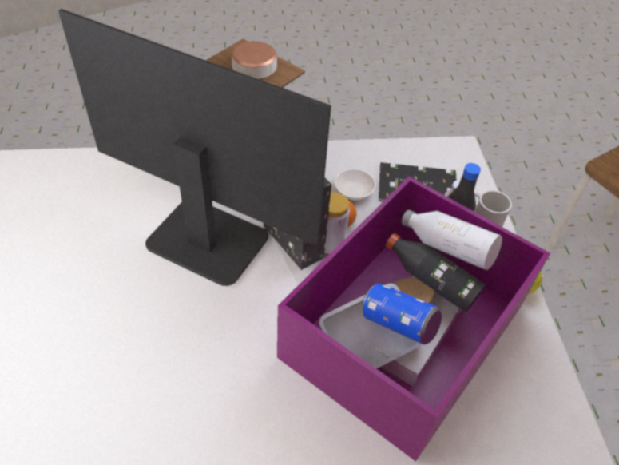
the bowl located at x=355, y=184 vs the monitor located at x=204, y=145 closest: the monitor
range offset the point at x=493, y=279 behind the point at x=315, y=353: 20.7 centimetres
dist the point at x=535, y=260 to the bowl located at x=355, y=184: 46.4 centimetres
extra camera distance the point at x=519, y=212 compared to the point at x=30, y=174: 120.8 centimetres
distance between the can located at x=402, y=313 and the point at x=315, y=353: 15.6 centimetres
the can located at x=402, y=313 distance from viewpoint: 99.3 centimetres
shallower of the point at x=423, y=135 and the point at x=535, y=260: the point at x=535, y=260
